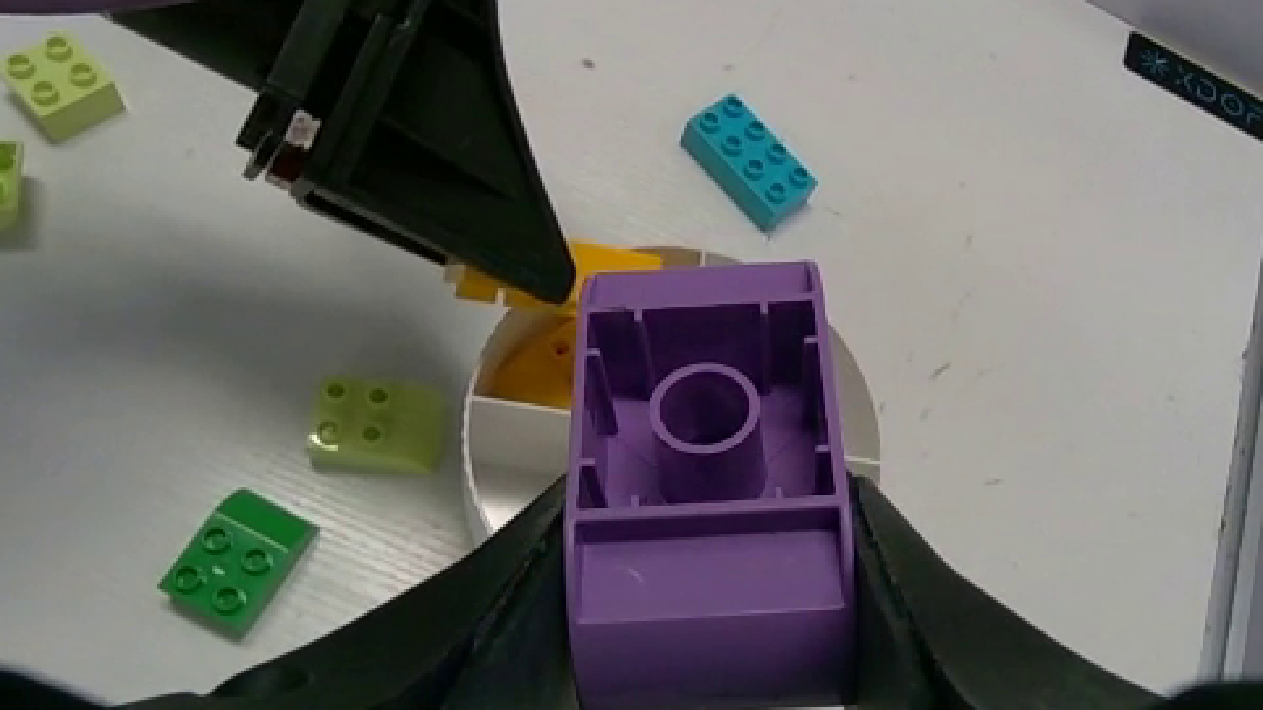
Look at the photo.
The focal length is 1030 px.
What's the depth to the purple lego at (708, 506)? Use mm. approximately 115 millimetres
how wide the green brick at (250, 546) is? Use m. approximately 0.035 metres
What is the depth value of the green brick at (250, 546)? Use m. approximately 0.375 metres
